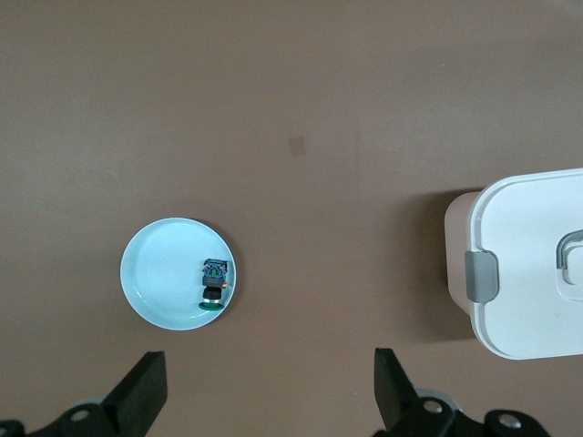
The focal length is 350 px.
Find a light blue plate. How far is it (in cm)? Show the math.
Location: (165, 255)
Endpoints: (178, 218), (178, 330)
Apparent span = 330 − 218 = 112 px
Real span ≈ 18.3 cm
Depth = focal length × real span / apparent span = 350 × 18.3 / 112 = 57.2 cm
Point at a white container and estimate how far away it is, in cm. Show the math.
Location: (513, 232)
Endpoints: (514, 177), (514, 359)
Apparent span = 359 − 177 = 182 px
Real span ≈ 23.0 cm
Depth = focal length × real span / apparent span = 350 × 23.0 / 182 = 44.2 cm
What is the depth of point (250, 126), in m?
0.559
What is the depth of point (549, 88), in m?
0.563
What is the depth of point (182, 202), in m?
0.569
